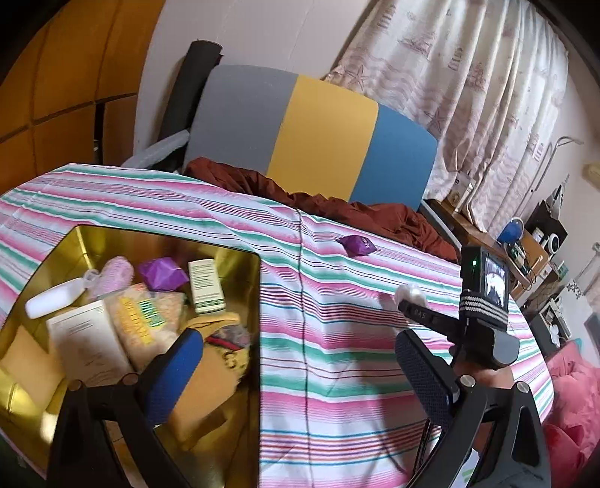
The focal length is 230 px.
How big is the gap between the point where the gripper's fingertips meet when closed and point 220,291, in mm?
127

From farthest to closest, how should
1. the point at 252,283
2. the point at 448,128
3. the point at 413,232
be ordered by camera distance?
the point at 448,128, the point at 413,232, the point at 252,283

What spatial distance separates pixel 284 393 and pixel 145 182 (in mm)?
480

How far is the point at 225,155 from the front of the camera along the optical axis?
856 mm

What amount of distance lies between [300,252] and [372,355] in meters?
0.19

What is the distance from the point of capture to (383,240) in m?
0.51

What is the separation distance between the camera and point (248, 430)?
0.525 ft

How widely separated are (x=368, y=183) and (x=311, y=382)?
0.93 metres

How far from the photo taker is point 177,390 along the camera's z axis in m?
0.08

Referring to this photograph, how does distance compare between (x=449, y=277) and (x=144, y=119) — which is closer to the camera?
(x=449, y=277)

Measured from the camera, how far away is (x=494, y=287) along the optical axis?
17.1cm

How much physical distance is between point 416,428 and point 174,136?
1.08 metres

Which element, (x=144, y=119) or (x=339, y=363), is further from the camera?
(x=144, y=119)

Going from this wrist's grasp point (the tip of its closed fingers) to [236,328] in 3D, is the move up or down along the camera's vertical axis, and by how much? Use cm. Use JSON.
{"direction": "down", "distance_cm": 2.2}

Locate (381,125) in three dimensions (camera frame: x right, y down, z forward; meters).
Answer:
(0.371, -0.603, 0.837)

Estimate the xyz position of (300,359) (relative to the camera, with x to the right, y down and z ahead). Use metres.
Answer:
(0.003, 0.103, 0.229)

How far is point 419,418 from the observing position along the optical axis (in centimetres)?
20.4

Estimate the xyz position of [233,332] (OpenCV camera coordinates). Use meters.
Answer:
(-0.054, 0.058, 0.181)

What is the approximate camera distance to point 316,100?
2.544 feet

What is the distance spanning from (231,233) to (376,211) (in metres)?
0.47

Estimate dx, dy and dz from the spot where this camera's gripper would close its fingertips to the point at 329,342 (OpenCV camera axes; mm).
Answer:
(38, 62, 137)

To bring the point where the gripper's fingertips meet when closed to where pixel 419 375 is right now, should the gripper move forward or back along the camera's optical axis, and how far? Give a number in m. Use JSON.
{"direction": "back", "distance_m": 0.050}

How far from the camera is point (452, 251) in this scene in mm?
722

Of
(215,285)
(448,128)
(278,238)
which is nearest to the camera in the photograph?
(215,285)

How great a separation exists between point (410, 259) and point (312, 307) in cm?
32.2

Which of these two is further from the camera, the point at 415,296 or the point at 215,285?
the point at 415,296

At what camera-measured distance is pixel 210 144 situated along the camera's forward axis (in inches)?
32.48
